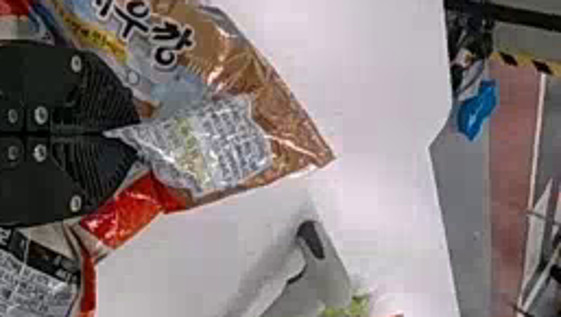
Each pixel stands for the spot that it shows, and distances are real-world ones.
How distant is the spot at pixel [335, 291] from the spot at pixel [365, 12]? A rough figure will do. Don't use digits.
twenty-nine centimetres
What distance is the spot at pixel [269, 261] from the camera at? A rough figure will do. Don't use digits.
fifty-two centimetres
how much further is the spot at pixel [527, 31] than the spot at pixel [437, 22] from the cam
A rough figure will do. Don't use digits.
one hundred seventy-eight centimetres
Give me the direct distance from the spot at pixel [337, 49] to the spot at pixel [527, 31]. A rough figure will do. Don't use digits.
two hundred thirty-one centimetres
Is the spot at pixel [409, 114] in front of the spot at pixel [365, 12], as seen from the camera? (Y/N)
N
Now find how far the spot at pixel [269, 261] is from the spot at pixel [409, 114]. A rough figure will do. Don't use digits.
twenty-seven centimetres
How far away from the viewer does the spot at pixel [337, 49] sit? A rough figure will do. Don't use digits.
forty-six centimetres
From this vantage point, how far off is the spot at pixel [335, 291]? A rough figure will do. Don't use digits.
forty-nine centimetres
